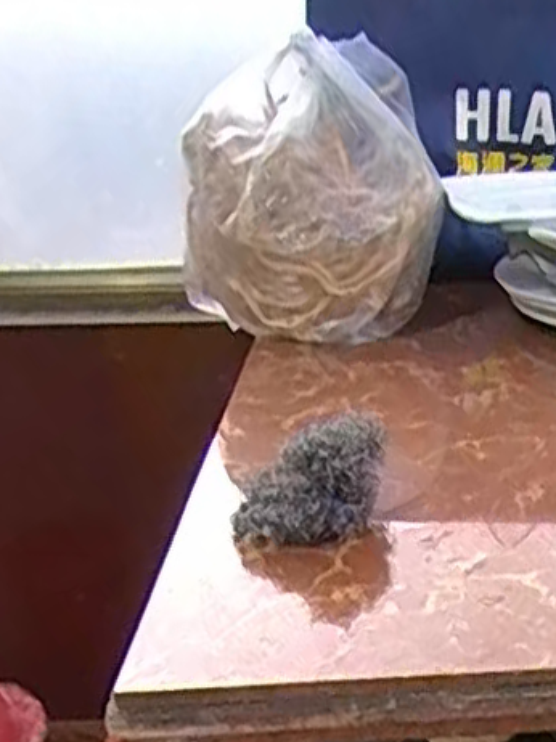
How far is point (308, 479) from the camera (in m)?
0.486
